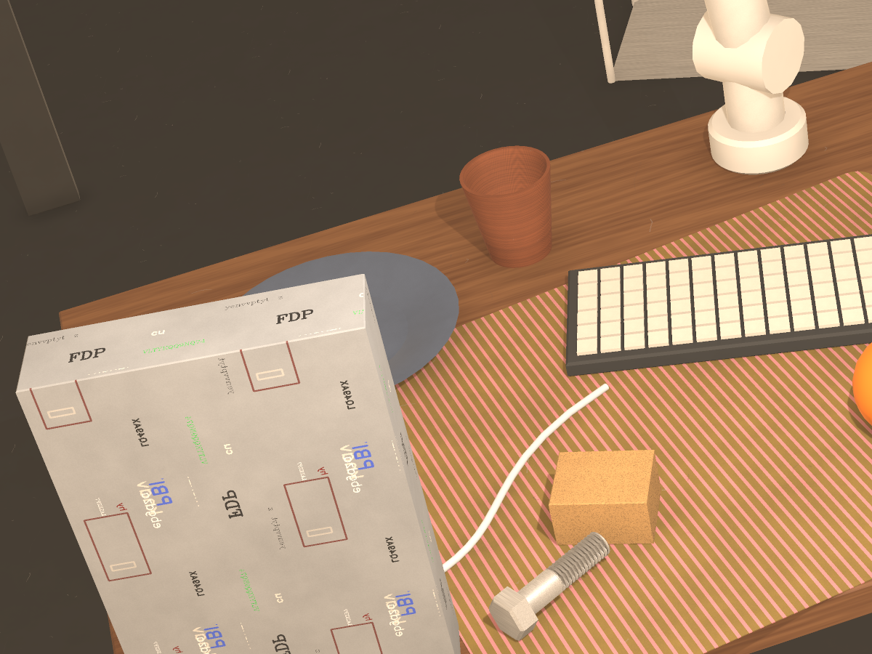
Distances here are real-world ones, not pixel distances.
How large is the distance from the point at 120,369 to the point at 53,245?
2.001 meters

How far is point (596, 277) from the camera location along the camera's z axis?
5.317 ft

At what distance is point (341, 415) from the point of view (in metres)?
1.167

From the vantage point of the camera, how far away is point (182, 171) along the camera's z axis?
3201 millimetres

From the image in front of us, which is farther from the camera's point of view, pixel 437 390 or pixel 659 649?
pixel 437 390

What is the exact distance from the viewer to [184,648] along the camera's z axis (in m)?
1.277

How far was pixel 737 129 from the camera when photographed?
5.667 feet

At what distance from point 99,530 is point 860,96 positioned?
0.906 meters

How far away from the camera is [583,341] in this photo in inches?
61.21

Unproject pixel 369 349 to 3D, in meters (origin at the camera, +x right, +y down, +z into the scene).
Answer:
(-0.039, 0.013, 1.139)

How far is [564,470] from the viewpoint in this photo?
140.0 cm

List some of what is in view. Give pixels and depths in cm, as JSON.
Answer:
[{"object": "keyboard", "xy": [720, 306], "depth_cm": 155.7}, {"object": "bolt", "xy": [545, 587], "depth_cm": 133.3}]

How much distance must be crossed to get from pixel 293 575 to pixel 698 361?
0.434 meters

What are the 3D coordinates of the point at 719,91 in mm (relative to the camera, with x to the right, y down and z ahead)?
(448, -371, 3070)

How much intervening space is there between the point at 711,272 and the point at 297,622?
0.514 m

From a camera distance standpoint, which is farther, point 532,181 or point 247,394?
point 532,181

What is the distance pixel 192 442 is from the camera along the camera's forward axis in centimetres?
117.5

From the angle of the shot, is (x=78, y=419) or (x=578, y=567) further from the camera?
(x=578, y=567)
